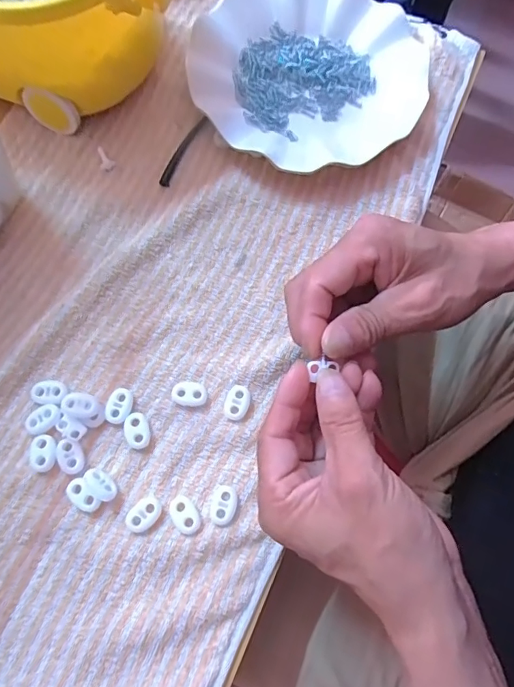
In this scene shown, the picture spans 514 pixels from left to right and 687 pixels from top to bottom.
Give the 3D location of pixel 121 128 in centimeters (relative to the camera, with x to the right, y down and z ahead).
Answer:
(-10.4, -16.5, 36.2)

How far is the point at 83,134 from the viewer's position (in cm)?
35.6

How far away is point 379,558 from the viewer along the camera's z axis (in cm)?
21.1

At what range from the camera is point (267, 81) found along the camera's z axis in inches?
14.74

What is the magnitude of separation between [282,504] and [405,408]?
0.242 metres

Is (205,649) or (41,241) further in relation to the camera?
(41,241)

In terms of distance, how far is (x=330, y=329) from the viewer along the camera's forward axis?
256mm

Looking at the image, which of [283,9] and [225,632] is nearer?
[225,632]

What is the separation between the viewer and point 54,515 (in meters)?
0.280

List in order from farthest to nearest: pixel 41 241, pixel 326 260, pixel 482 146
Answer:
pixel 482 146 > pixel 41 241 > pixel 326 260

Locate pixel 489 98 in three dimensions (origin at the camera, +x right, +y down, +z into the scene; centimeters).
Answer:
(51.5, -54.4, 105.2)

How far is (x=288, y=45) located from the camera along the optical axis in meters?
0.383

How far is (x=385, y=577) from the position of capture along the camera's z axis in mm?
210

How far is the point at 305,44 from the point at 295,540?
373mm

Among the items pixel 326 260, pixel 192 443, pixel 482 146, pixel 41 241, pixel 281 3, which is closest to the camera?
pixel 326 260

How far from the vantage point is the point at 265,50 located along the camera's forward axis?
0.383 meters

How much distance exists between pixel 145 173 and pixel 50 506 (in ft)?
0.785

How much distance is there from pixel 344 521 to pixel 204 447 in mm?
107

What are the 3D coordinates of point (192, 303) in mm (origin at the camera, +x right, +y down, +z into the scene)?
(-44, -28, 325)

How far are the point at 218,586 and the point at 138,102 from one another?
1.161 feet

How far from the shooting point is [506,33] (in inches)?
42.15

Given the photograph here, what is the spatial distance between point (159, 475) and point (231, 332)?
0.103 meters

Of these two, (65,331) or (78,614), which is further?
(65,331)
